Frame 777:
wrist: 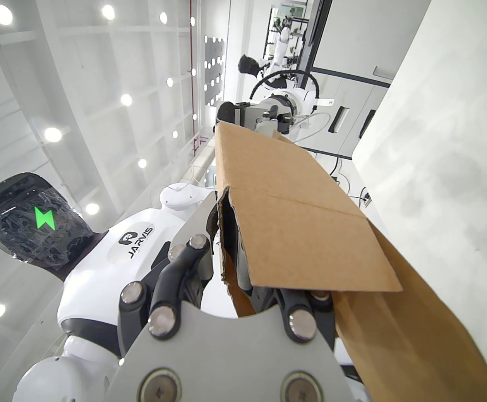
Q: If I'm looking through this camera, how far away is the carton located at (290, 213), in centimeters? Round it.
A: By my estimate, the carton located at (290, 213) is 9 centimeters from the camera.
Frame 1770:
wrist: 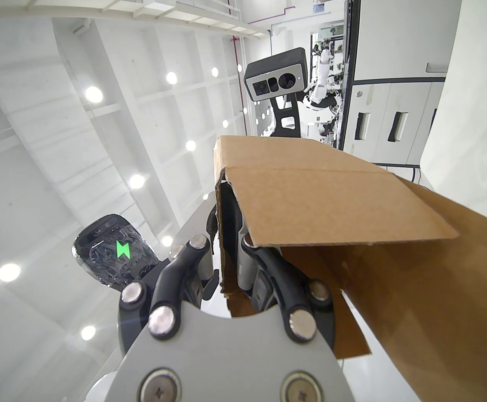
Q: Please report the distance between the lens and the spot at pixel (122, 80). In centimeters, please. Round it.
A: Measured from the camera, the spot at pixel (122, 80) is 345 centimeters away.
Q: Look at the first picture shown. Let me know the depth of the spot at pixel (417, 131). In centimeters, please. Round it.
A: The photo places the spot at pixel (417, 131) at a depth of 38 centimeters.
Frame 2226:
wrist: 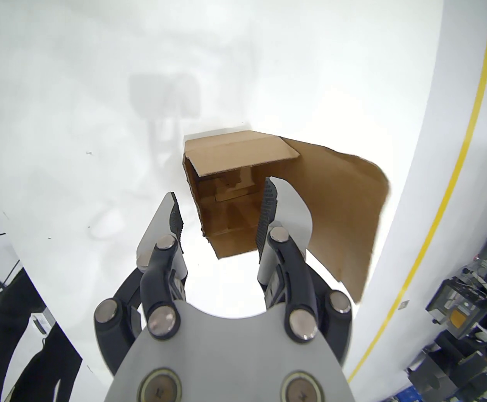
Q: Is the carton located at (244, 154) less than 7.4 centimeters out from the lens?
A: no
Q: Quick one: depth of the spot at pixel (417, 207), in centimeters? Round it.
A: The spot at pixel (417, 207) has a depth from the camera of 127 centimeters.
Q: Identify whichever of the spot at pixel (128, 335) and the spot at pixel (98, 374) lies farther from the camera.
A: Comparing the spot at pixel (98, 374) and the spot at pixel (128, 335), the more distant object is the spot at pixel (98, 374).
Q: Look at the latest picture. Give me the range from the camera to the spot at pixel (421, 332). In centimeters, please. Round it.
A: In camera coordinates, the spot at pixel (421, 332) has a depth of 234 centimeters.
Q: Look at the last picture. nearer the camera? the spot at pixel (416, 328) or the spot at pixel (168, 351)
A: Between the spot at pixel (416, 328) and the spot at pixel (168, 351), the one closer to the camera is the spot at pixel (168, 351).
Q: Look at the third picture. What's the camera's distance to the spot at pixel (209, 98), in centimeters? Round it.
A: Along the camera's viewing axis, the spot at pixel (209, 98) is 20 centimeters out.
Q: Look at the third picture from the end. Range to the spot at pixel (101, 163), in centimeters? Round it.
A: The spot at pixel (101, 163) lies at roughly 347 centimeters from the camera.
